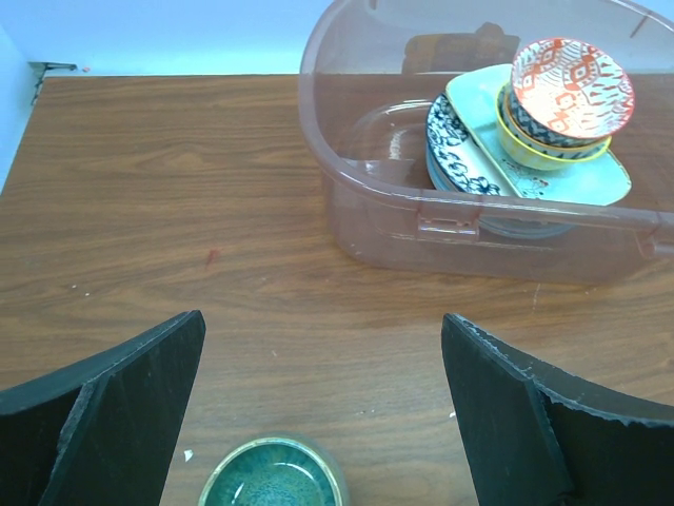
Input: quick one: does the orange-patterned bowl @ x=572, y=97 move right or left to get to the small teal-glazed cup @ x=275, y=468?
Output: Left.
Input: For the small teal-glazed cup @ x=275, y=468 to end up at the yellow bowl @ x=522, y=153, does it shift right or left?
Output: Right.
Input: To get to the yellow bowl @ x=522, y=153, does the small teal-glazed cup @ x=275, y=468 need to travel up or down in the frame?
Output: Up.
